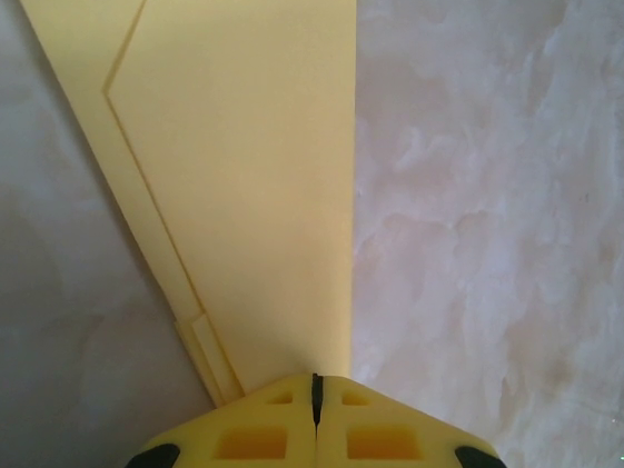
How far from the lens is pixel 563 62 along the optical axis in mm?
166

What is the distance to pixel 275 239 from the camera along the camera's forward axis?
3.36 inches

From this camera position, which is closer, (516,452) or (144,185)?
(144,185)

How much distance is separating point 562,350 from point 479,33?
0.132 meters

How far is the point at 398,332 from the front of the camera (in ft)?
0.375

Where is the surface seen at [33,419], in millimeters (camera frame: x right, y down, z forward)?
(-41, 28, 64)

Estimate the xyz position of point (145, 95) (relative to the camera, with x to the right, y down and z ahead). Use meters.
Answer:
(-0.026, -0.022, 0.069)

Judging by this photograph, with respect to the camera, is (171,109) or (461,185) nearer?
(171,109)

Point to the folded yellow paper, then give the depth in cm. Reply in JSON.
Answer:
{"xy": [241, 170], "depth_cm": 8.0}

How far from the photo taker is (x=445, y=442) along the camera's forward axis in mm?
64

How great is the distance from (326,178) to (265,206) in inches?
0.65

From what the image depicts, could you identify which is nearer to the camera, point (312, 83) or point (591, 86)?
point (312, 83)

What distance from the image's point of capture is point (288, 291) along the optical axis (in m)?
0.088

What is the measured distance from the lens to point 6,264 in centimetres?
6.1

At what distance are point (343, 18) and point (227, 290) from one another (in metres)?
0.061

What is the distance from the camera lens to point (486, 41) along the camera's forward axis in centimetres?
13.2

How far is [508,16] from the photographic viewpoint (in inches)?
5.49
